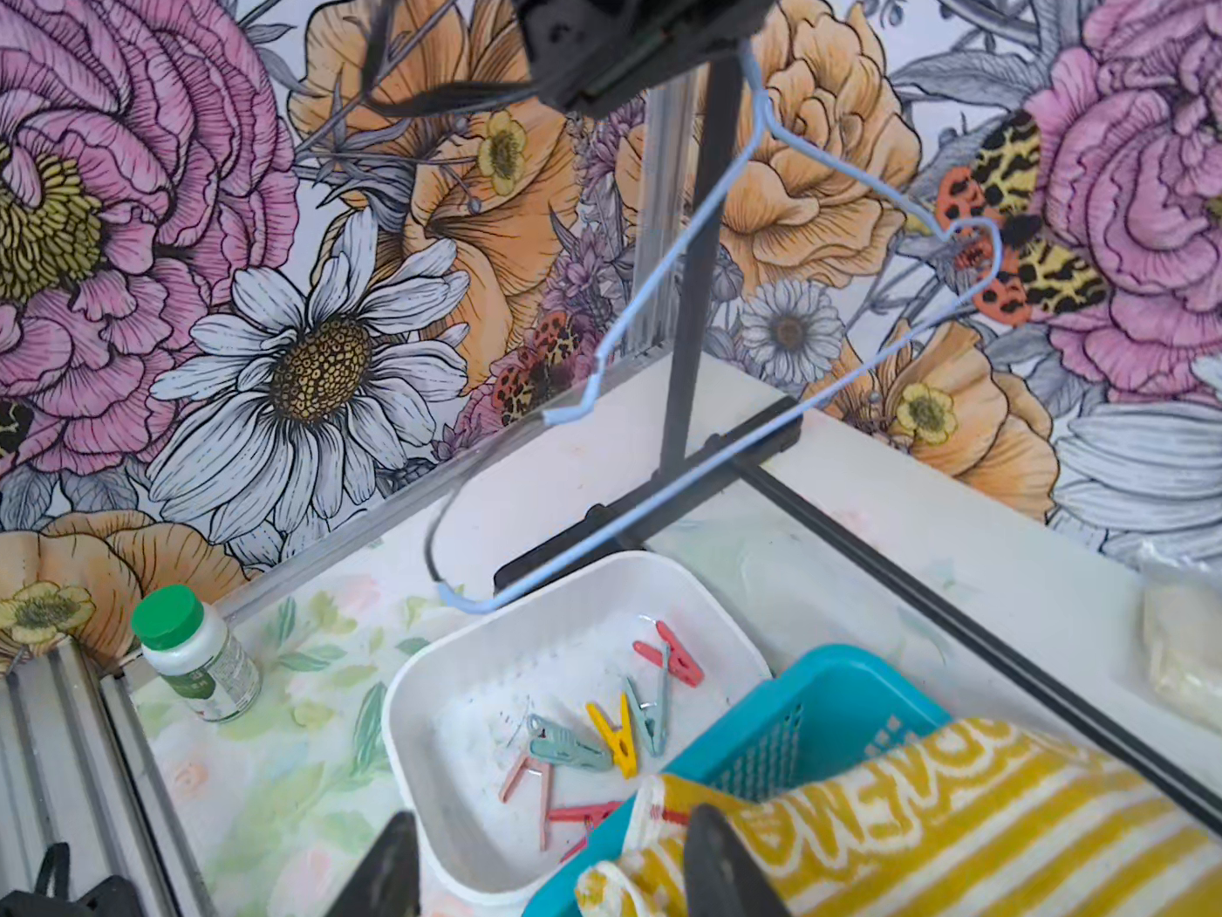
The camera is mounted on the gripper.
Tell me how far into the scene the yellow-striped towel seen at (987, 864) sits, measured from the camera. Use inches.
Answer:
11 in from the camera.
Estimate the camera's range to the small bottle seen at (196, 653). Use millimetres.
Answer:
It's about 390 mm away.
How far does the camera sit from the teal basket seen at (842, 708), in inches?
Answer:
Approximately 14 in.
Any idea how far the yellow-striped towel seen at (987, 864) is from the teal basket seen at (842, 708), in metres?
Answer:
Roughly 0.10 m.
